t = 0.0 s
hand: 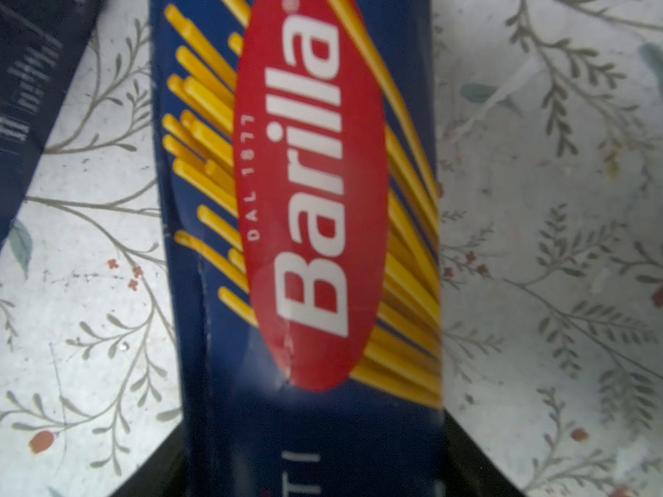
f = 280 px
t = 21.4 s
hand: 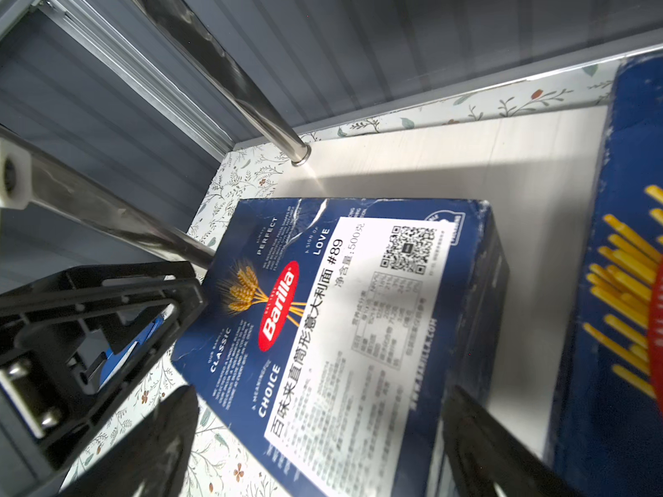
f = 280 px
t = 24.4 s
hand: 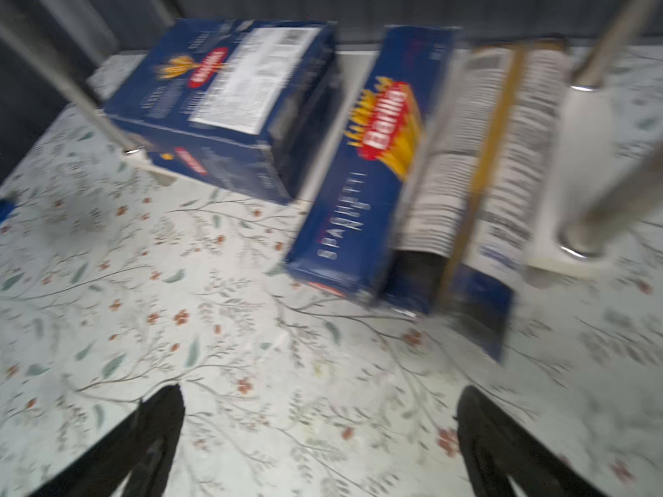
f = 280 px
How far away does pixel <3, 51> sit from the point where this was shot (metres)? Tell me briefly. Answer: Depth: 0.47 m.
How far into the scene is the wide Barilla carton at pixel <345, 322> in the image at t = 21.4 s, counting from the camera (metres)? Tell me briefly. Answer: 0.14 m.
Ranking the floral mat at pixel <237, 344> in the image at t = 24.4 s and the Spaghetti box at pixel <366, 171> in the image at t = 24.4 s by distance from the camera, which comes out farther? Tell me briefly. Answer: The floral mat, by depth.
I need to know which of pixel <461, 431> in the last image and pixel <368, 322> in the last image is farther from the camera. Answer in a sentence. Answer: Pixel <368, 322> in the last image sits farther back.
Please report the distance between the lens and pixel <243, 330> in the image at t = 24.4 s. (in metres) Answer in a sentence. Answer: It's roughly 0.29 m from the lens.
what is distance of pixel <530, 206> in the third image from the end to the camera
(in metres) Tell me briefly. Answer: Around 0.11 m.
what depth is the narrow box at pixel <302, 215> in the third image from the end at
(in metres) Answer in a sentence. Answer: That's 0.06 m.
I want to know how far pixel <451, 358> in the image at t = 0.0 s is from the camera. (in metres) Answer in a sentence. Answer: I'd estimate 0.11 m.
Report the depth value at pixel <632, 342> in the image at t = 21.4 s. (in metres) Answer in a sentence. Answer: It's roughly 0.11 m from the lens.
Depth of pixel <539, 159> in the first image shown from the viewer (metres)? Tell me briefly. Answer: Depth: 0.11 m.
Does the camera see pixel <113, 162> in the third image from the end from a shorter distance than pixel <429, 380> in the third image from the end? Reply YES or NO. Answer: NO
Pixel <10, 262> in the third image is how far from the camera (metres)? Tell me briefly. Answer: Depth: 0.38 m.
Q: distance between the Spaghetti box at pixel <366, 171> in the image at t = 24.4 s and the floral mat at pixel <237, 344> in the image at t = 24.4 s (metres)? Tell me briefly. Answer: Looks like 0.20 m.
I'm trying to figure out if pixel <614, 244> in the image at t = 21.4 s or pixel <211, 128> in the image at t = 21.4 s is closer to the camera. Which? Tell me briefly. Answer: Closer: pixel <614, 244> in the image at t = 21.4 s
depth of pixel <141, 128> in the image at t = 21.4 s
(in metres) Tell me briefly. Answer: Approximately 0.55 m.
